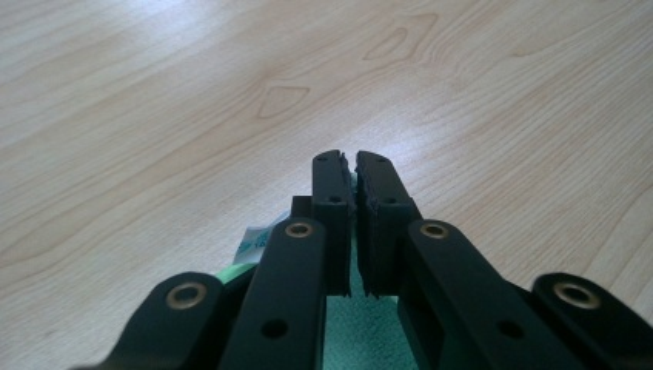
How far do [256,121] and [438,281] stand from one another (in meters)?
0.125

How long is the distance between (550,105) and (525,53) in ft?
0.122

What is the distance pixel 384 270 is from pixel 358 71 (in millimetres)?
124

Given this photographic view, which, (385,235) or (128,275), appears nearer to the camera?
(385,235)

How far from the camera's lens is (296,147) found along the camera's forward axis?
15.9cm

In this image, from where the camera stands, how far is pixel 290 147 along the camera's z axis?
15.9 centimetres

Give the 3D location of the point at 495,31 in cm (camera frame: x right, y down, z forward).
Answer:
(10.3, -9.3, 20.1)

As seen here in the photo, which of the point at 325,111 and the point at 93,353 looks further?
the point at 325,111

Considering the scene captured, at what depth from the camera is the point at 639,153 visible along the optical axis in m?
0.176

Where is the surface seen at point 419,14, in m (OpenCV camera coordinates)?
(0.057, -0.102, 0.200)

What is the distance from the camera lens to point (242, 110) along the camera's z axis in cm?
16.4

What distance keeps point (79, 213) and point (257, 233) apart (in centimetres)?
7.5

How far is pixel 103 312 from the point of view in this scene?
0.126 metres

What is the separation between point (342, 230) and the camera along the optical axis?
87mm

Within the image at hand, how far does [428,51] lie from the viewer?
0.190 m

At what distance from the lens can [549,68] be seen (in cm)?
19.3

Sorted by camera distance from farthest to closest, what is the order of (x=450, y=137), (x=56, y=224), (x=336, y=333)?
(x=450, y=137) > (x=56, y=224) > (x=336, y=333)

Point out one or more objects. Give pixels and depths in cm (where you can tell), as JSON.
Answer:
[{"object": "white label", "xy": [254, 239]}, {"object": "towel", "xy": [354, 339], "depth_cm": 11.4}]
